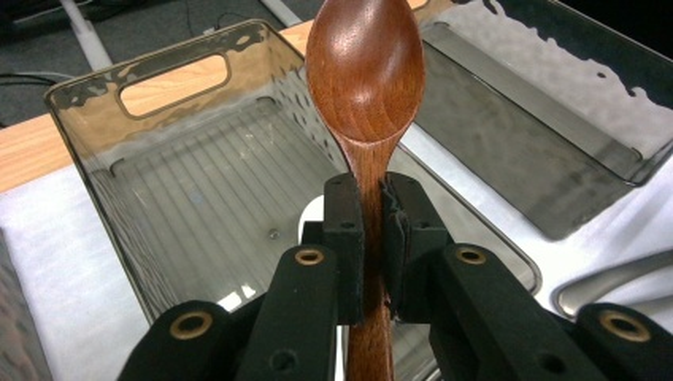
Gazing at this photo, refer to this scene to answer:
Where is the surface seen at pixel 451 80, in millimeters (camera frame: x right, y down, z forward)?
(86, -83, 258)

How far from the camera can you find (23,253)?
22.8 cm

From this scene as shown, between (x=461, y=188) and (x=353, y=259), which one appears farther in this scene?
(x=461, y=188)

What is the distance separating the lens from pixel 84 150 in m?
0.214

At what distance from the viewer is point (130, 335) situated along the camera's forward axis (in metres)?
0.205

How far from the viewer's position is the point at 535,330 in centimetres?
5.2

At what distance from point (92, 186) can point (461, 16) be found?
39.5 cm

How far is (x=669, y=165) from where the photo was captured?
30.9cm

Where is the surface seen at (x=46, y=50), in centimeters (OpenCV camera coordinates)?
(-110.4, -53.8, 130.3)

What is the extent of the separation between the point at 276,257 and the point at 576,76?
0.322m

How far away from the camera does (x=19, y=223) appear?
0.240m

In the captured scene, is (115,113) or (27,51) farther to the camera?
(27,51)

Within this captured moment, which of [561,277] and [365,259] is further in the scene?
[561,277]

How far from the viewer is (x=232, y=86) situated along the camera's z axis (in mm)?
294

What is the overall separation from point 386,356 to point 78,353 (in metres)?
0.204

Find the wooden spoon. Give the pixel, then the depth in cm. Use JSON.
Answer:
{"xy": [365, 88], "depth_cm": 9.8}

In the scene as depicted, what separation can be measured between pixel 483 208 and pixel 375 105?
0.683 feet

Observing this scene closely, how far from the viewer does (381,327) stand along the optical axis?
0.087 meters
